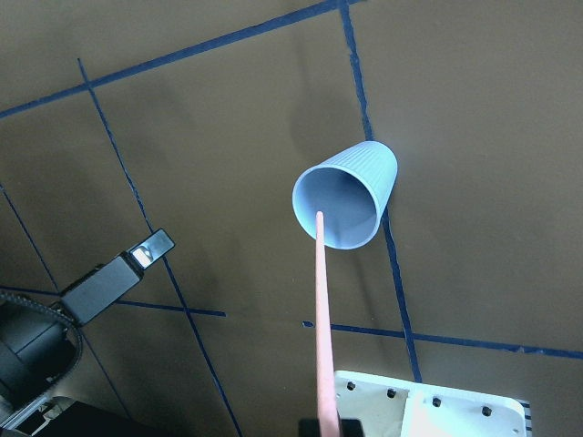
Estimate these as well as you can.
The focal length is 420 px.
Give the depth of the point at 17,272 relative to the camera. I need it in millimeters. 1009 millimeters
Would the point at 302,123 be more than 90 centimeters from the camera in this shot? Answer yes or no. no
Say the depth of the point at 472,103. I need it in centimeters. 37.8 centimeters
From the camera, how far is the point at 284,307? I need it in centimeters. 62.1 centimeters
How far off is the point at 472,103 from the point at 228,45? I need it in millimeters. 264 millimeters
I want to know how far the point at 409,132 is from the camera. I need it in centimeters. 41.7 centimeters
